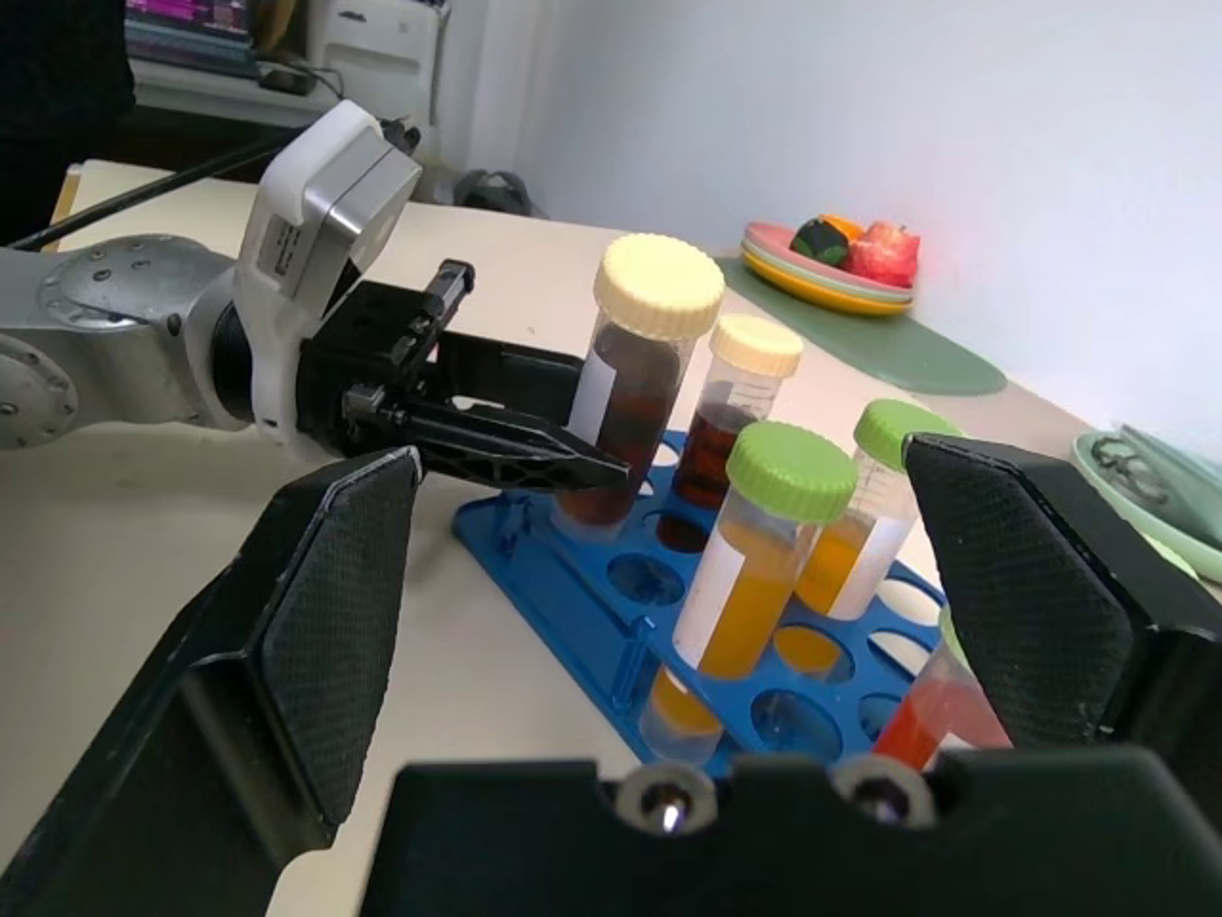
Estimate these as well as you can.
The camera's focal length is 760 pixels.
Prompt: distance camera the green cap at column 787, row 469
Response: The camera is separated from the green cap at column 787, row 469 by 19.8 cm.

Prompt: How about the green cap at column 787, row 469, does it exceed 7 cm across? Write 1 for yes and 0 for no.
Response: 0

